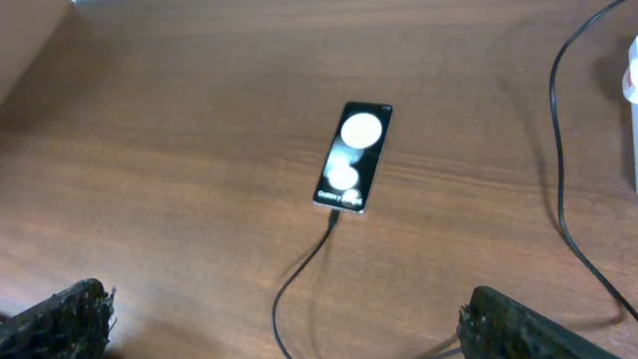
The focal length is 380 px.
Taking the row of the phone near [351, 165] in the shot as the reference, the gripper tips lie below it.
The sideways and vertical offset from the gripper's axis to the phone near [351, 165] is 0.08 m right and 0.14 m down.
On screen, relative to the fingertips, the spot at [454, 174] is higher.
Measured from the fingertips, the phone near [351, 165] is 0.42 m away.
